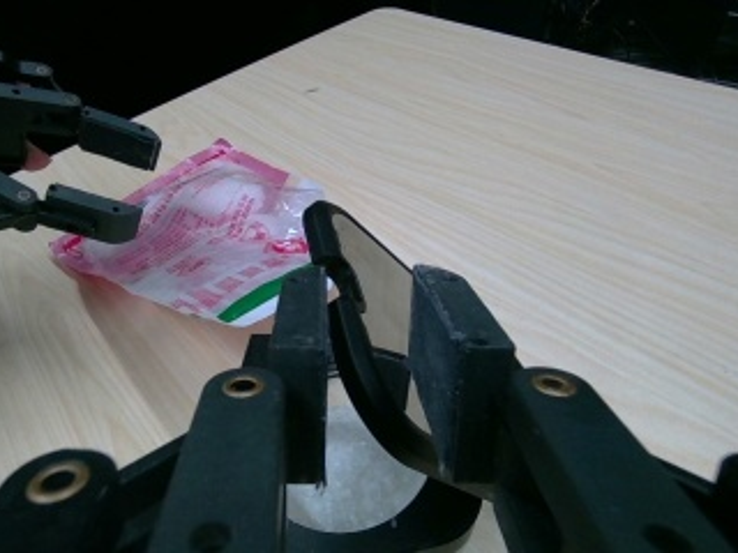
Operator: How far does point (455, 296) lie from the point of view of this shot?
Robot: ~9.3 cm.
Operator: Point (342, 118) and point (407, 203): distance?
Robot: ~13.8 cm.
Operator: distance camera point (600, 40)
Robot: ~174.4 cm.
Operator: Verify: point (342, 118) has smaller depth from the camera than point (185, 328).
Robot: No.
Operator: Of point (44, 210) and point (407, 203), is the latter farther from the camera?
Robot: Yes.
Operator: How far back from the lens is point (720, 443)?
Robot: ~23.4 cm.
